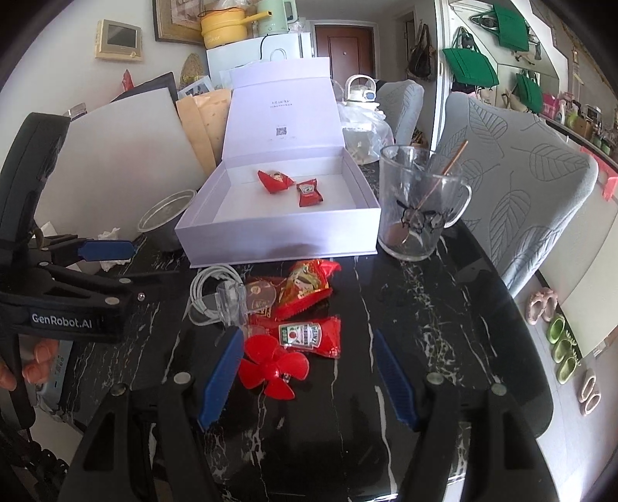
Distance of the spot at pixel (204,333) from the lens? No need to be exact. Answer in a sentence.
The spot at pixel (204,333) is at a depth of 204 mm.
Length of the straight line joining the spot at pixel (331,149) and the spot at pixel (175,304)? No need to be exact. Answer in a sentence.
The straight-line distance between the spot at pixel (331,149) and the spot at pixel (175,304) is 346 mm.
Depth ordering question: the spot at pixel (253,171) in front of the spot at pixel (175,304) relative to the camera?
No
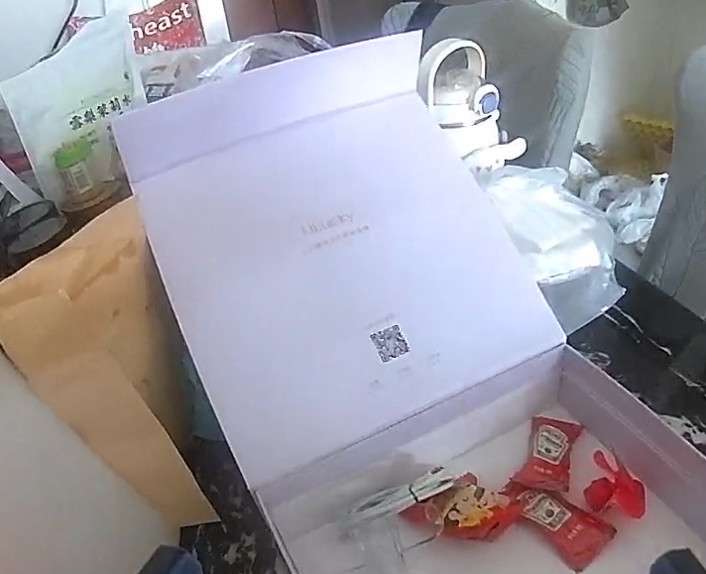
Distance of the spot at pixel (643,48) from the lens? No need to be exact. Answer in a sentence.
The spot at pixel (643,48) is at a depth of 2095 mm.
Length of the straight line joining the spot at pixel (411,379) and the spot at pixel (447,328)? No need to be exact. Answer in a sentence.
The straight-line distance between the spot at pixel (411,379) and the spot at pixel (447,328) is 41 mm.
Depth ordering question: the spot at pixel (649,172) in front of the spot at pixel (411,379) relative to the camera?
No
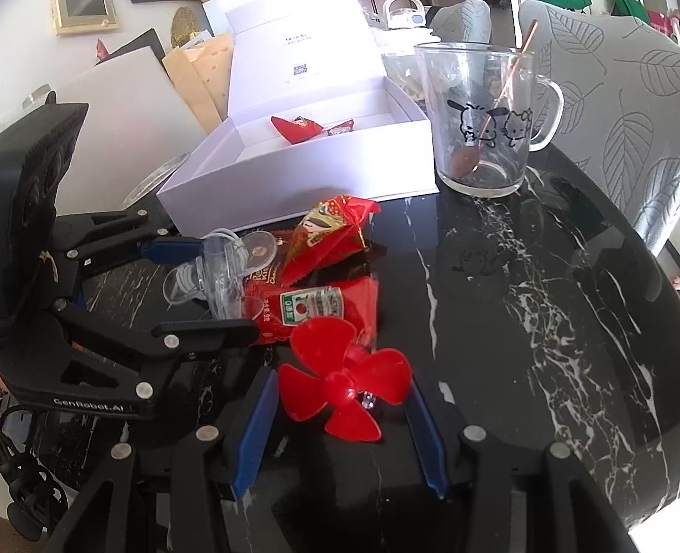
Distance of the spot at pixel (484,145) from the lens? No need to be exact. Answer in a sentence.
The spot at pixel (484,145) is at a depth of 167 mm.
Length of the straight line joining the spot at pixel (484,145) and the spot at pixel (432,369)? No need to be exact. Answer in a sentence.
The straight-line distance between the spot at pixel (484,145) and the spot at pixel (432,369) is 142 mm.
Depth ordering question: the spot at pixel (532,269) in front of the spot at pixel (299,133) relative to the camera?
Yes
